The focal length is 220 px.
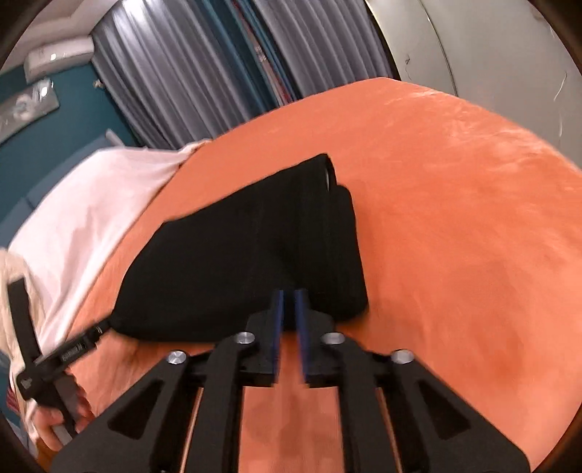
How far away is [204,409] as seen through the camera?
0.044m

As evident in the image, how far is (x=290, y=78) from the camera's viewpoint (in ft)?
4.540

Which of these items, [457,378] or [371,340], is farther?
[371,340]

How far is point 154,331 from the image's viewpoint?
0.606ft

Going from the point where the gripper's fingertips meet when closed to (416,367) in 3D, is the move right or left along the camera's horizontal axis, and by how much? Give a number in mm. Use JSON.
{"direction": "right", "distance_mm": 41}

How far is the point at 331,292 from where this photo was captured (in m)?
0.136

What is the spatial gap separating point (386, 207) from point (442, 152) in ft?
0.443

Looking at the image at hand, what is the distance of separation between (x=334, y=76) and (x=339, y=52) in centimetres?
20.9

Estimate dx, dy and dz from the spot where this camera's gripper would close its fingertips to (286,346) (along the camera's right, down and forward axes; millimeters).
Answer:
(-4, 44, 23)

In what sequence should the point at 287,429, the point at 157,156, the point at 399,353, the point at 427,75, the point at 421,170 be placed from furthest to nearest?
1. the point at 427,75
2. the point at 157,156
3. the point at 421,170
4. the point at 287,429
5. the point at 399,353

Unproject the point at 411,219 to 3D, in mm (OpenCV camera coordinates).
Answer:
(112, -16, 186)

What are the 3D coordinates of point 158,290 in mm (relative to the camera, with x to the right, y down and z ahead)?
(-145, 58, 211)

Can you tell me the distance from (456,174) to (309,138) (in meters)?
0.339

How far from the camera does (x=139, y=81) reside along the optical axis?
1337 millimetres

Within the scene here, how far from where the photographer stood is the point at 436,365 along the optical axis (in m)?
0.098

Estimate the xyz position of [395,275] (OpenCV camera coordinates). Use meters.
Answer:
(0.081, 0.029, 0.158)

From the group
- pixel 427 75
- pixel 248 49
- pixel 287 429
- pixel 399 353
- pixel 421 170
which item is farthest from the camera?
pixel 427 75

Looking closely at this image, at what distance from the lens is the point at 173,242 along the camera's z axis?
0.261 meters

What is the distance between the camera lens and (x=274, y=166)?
16.34 inches

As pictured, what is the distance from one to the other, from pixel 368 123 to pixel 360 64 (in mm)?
1399

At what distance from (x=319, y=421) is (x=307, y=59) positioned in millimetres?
1848

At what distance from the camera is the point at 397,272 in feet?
0.520

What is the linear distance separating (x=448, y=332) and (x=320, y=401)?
0.305ft

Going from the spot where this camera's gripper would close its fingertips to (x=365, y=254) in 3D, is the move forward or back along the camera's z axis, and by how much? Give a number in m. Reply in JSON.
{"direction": "forward", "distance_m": 0.055}

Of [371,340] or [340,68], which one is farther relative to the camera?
[340,68]

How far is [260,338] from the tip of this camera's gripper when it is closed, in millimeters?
49
